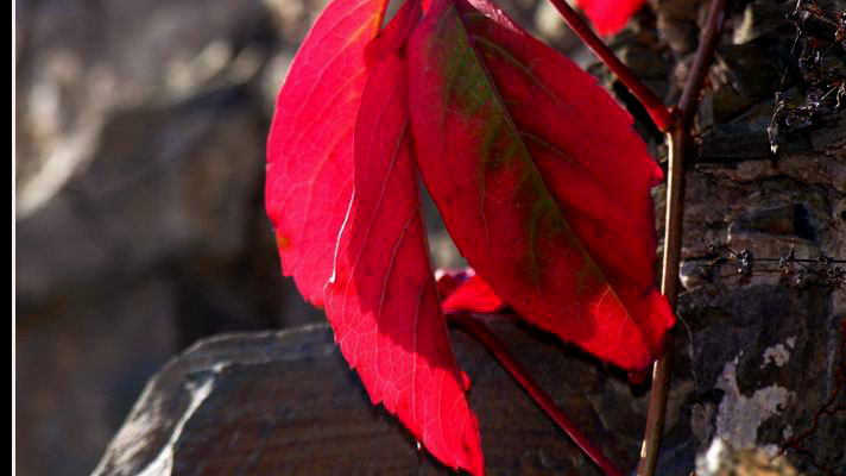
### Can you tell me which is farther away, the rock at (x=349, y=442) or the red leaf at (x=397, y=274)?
I'd go with the rock.

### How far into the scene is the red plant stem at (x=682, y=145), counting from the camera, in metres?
About 0.365 metres from the camera.

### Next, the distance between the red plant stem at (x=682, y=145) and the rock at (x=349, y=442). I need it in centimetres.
About 12.4 centimetres apart.

